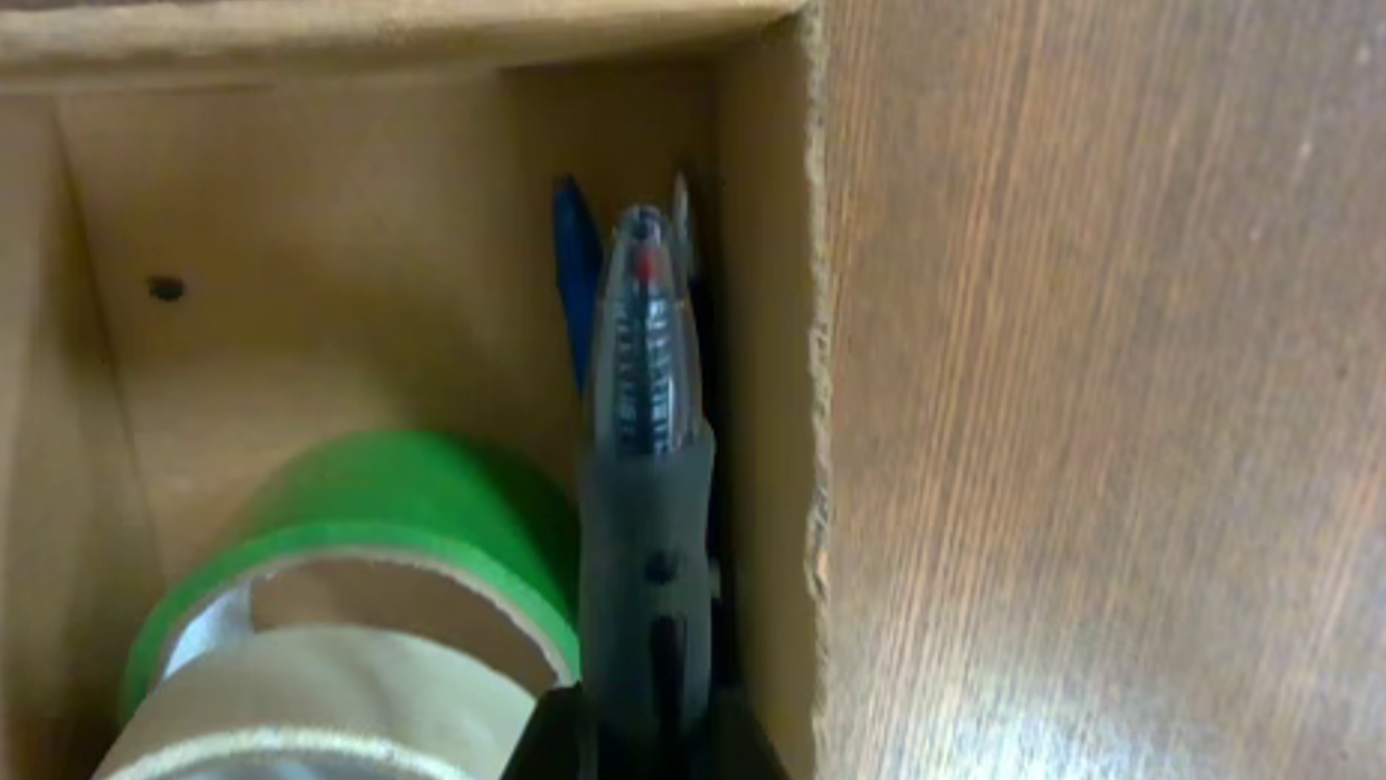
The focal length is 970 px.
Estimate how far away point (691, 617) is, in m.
0.084
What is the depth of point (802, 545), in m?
0.120
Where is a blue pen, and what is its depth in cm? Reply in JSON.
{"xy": [577, 234], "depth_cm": 19.6}
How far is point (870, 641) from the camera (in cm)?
23.4
